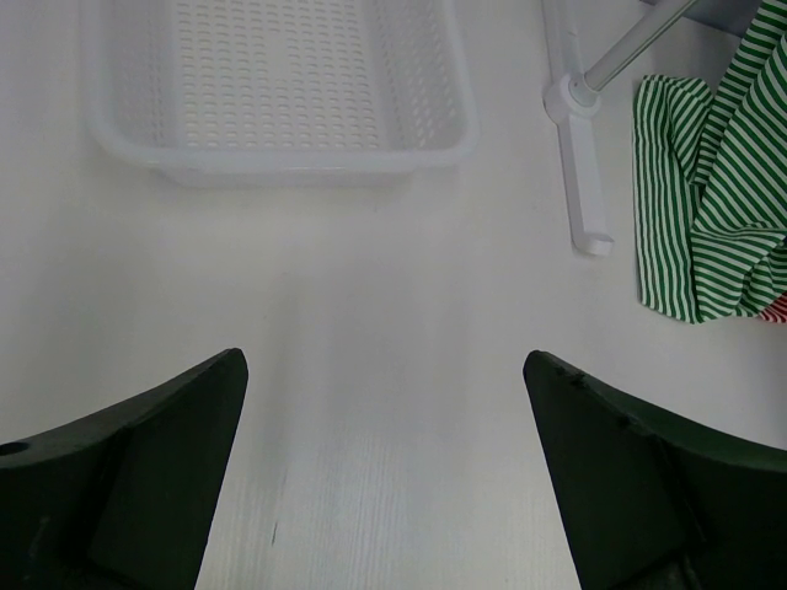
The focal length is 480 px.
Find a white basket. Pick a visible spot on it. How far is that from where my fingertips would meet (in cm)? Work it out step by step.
Where the fingertips would meet: pixel (389, 361), depth ≈ 14.9 cm
White basket: pixel (214, 92), depth ≈ 41.5 cm
Ahead = object depth − fingertip depth = 41.5 − 14.9 = 26.6 cm
Right of the fingertips ≈ -15.6 cm
Down from the fingertips ≈ -20.0 cm
Straight-line distance = √(ahead² + right² + down²) = √(26.6² + (-15.6)² + (-20.0)²) = 36.8 cm
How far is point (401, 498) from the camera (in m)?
0.370
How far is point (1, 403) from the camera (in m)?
0.314
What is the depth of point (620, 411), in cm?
9.4
